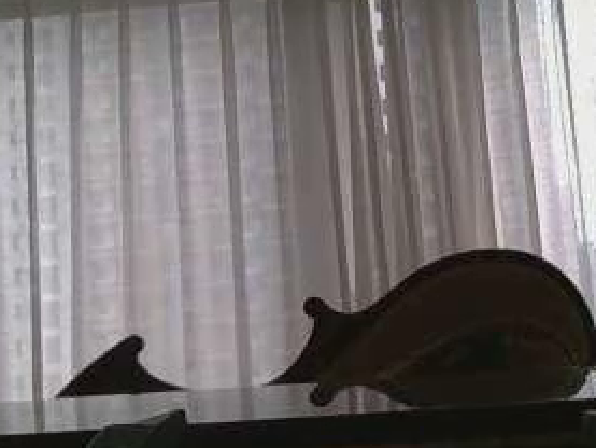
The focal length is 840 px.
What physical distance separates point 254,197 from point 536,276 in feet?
3.71

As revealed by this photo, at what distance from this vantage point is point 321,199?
3.07 m

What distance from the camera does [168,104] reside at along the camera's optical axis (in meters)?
3.15

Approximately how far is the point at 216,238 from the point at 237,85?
1.884ft

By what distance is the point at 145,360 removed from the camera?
9.996ft

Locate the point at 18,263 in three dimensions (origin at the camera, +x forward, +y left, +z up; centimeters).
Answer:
(313.1, 102.2, -14.7)

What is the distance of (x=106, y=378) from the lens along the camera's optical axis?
2.47 m

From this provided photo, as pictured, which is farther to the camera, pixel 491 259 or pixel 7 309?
pixel 7 309

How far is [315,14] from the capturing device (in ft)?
10.32

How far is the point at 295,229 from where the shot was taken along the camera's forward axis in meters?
3.06

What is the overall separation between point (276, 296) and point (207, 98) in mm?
778

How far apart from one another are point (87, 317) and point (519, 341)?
1.65m

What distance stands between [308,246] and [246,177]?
1.123ft

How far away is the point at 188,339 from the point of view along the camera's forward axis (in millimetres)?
3045

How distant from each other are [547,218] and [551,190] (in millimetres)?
104

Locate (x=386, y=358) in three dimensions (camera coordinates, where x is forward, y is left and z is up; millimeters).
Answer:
(2337, -250, -378)

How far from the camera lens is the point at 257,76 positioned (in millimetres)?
3136

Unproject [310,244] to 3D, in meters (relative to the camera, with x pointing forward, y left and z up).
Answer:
(3.050, -0.051, -0.075)

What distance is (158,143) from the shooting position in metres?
3.14

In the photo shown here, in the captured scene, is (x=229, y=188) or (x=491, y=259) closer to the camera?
(x=491, y=259)
